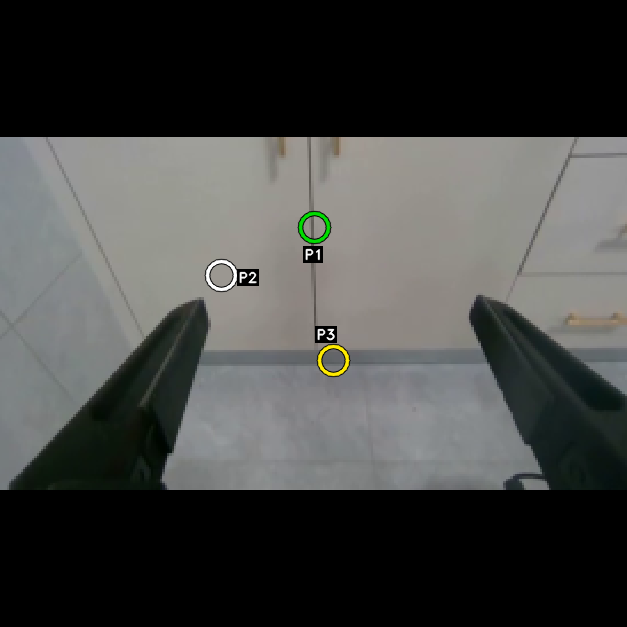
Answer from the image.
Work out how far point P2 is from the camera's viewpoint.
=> Around 730 mm.
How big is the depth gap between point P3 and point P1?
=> I'd say 334 mm.
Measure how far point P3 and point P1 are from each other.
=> approx 443 mm
